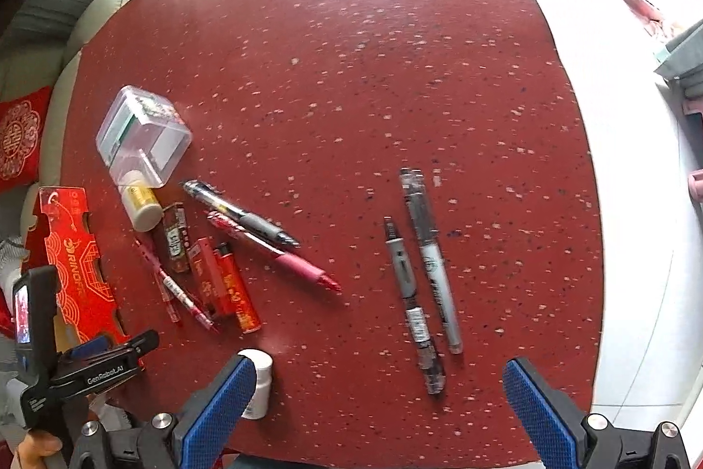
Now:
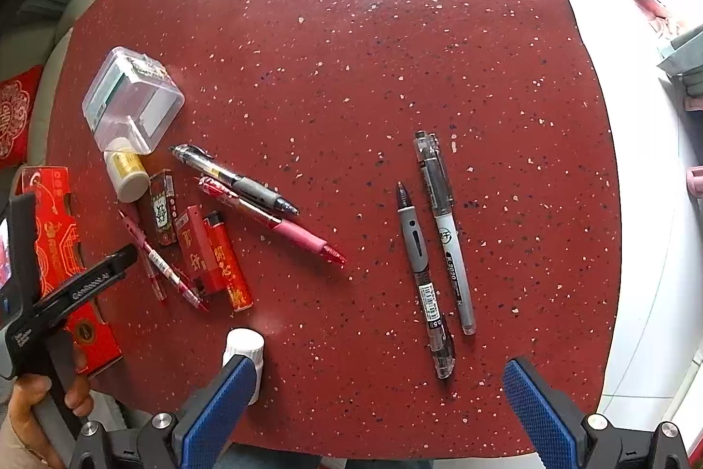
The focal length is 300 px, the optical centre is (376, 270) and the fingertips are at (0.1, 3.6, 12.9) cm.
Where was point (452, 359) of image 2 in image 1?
[442, 376]
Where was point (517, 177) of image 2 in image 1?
[497, 206]
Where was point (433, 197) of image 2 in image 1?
[418, 229]
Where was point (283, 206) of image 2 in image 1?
[284, 239]
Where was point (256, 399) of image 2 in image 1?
[265, 413]
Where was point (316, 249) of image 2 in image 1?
[314, 279]
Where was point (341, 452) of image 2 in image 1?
[343, 462]
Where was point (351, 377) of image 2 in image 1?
[350, 393]
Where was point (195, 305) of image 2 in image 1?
[207, 327]
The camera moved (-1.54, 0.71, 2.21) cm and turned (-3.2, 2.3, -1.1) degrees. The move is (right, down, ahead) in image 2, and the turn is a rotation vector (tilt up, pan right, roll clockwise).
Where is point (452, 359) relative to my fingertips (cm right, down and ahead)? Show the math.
Same point in image 1: (442, 376)
Lens distortion: small
Corrected for the turn = (442, 376) rotated by (3.2, -2.3, 1.1) degrees = (427, 358)
Disparity in x = 427 - 452 = -25 px
Pixels from centre = 427 - 376 = 51 px
Depth = (focal length * move right - pixels from centre * move ahead) / disparity = (300 * (-1.54) - 51 * 2.21) / (-25) = (-462 - 112.71) / (-25) = -574.71 / (-25) = 23.0 cm
Right of the camera ~ 6.1 cm
Down from the camera ~ 7.2 cm
From the fingertips = (right, down, depth) - fingertips = (6.1, 7.2, 23.0) - (0.1, 3.6, 12.9) = (6.0, 3.6, 10.1) cm
If I closed now, would that point be between the fingertips? no
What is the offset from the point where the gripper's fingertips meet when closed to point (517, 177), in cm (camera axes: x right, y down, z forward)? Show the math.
Same point in image 1: (497, 206)
Lens distortion: too large to triangulate
Depth ~ 18.7 cm
Right of the camera ~ 9.9 cm
Down from the camera ~ -6.5 cm
From the fingertips = (right, down, depth) - fingertips = (9.9, -6.5, 18.7) - (0.1, 3.6, 12.9) = (9.8, -10.1, 5.8) cm
If I closed now, would that point be between the fingertips? no
